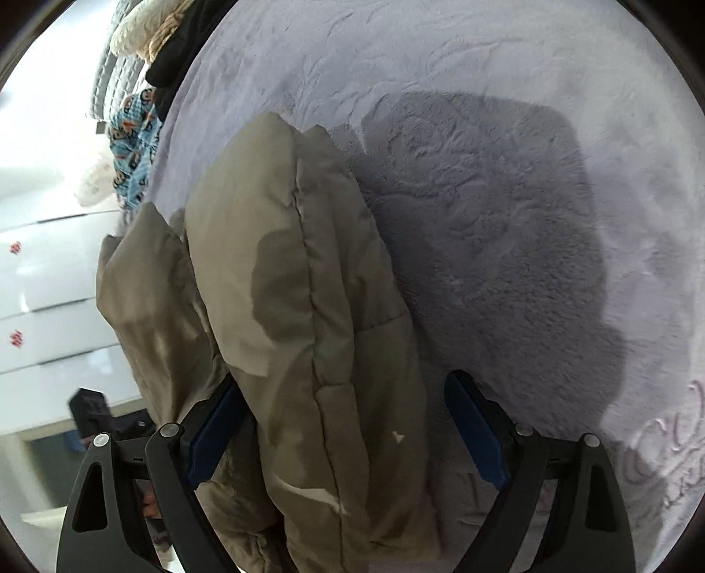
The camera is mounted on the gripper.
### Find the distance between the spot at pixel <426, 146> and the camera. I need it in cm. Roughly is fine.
About 9 cm.

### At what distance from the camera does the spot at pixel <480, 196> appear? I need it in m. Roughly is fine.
About 0.08 m.

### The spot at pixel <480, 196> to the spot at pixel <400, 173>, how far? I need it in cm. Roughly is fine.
About 3 cm.

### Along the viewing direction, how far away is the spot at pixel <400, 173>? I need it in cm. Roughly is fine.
About 10 cm.

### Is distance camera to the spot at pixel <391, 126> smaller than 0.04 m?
No.

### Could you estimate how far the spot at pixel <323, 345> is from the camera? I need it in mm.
About 74 mm.

